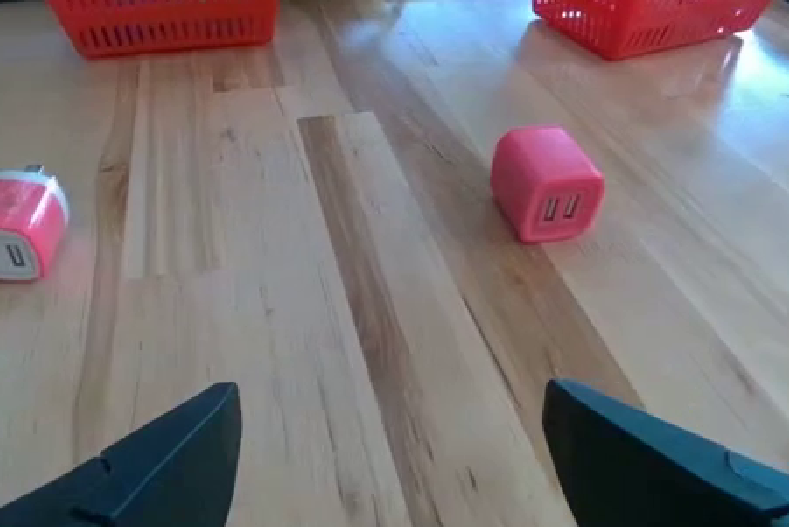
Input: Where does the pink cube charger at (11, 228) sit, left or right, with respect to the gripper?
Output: left
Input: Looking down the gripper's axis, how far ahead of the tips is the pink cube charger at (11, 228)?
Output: about 10.8 centimeters
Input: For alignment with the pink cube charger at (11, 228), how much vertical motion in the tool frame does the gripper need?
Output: up by 0.9 centimeters
